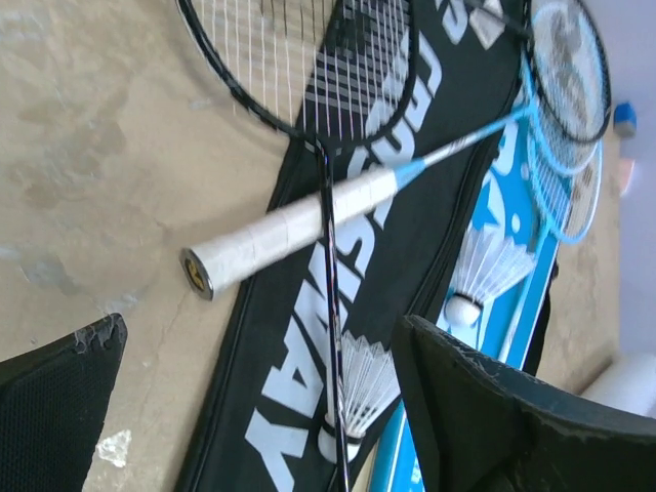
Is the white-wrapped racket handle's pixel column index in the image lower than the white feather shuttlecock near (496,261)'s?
Yes.

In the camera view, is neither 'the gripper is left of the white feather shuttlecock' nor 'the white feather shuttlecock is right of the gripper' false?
Yes.

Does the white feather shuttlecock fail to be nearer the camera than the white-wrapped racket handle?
Yes.

